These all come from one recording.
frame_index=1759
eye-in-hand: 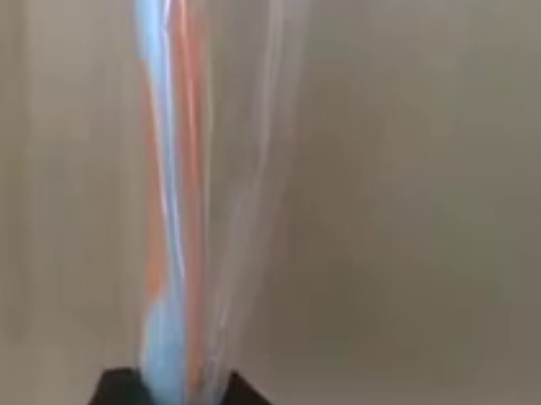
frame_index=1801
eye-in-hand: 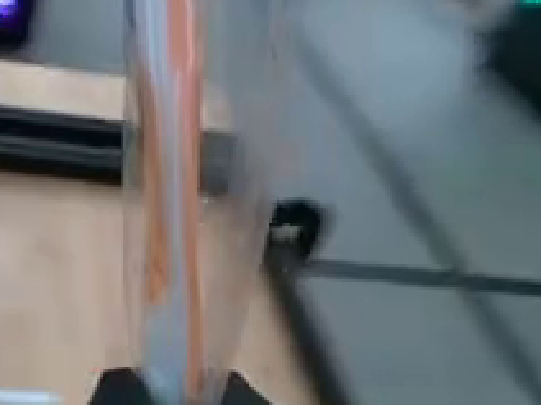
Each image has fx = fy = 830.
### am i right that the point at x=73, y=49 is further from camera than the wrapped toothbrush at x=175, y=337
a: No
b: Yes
b

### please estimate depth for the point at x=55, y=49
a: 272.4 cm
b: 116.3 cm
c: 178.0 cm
a

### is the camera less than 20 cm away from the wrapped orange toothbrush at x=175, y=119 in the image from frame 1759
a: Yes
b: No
a

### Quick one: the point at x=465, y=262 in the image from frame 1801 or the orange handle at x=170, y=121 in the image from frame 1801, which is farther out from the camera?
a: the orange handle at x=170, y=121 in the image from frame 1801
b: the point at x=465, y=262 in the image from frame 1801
b

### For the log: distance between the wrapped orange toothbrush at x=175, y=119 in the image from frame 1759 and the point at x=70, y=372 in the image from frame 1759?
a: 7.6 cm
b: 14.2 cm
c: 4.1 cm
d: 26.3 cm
c

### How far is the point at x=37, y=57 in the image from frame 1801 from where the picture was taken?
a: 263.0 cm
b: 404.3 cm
a

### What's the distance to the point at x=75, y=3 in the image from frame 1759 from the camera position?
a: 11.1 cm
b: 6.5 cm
a

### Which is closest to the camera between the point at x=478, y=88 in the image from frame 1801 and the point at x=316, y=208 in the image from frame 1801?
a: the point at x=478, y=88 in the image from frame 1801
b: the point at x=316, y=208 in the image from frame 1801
b

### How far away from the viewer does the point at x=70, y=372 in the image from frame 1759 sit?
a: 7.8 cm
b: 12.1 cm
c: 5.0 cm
b

